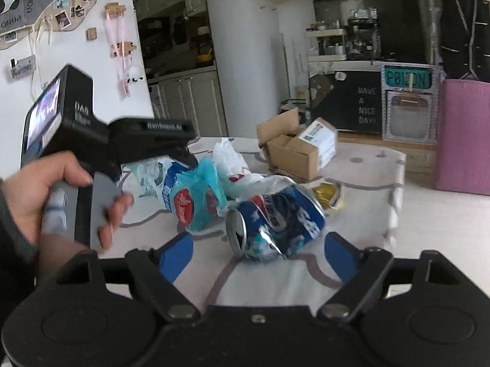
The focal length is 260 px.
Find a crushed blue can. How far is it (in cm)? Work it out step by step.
Location: (265, 227)
Opposite edges: (228, 239), (323, 211)
Size in pixels = √((323 − 228)² + (239 − 211)²) = 99 px
True size ≈ 10.5 cm
Distance = focal length × true size ÷ size in pixels = 260 × 10.5 ÷ 99 = 27.6 cm
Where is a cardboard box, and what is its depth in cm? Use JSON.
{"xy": [294, 153], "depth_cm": 39.4}
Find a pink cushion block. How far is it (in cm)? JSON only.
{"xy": [479, 108], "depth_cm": 117.0}
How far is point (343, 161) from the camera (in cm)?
45.6
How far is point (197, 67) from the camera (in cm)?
243.9
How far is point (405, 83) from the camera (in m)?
1.537
